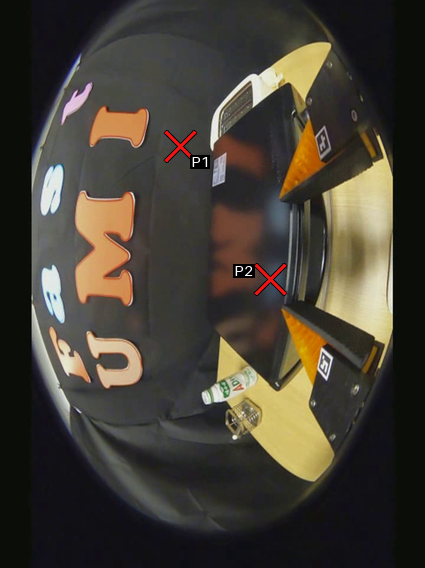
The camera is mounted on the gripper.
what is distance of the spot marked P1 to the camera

Approx. 59.5 cm

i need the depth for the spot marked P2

Approx. 20.5 cm

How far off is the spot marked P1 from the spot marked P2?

Approx. 68.4 cm

